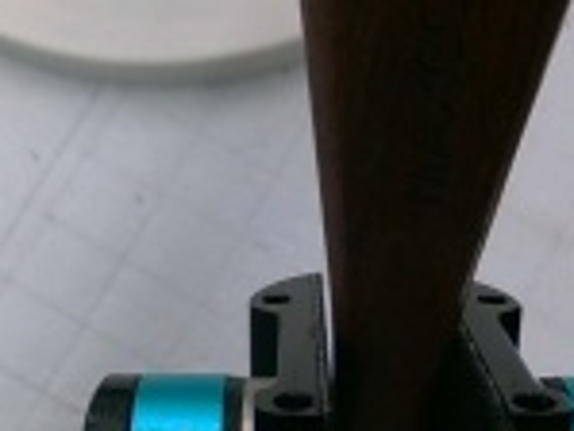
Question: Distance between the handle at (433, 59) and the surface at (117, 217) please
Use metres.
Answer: ~0.160 m

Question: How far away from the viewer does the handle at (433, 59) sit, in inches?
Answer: ~2.7 in

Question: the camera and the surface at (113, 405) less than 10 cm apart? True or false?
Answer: True

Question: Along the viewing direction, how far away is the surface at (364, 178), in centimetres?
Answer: ~7.6 cm

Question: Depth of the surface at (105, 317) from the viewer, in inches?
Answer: ~8.3 in

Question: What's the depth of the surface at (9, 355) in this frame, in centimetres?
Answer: ~20.9 cm

